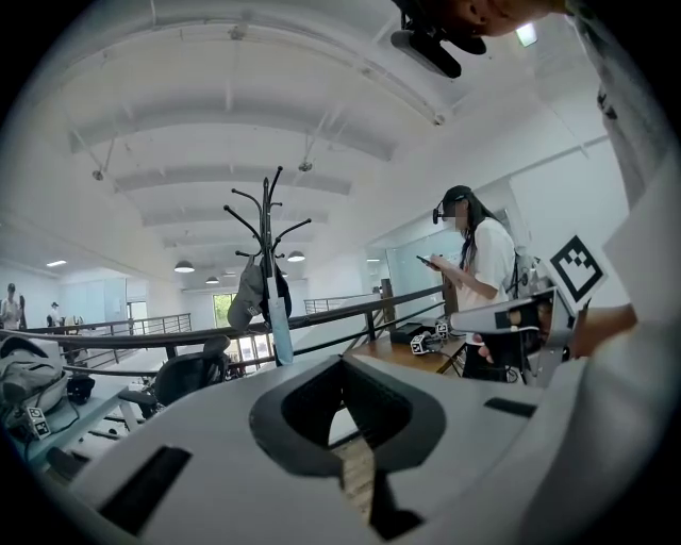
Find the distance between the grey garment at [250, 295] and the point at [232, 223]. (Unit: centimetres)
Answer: 465.5 centimetres
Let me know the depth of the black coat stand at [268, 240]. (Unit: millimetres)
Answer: 653 millimetres
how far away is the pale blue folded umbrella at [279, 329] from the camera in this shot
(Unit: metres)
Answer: 0.555 metres
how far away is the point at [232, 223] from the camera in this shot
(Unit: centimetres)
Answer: 398.9 centimetres
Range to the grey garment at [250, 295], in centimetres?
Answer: 55.8 centimetres
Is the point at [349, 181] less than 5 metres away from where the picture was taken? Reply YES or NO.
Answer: YES
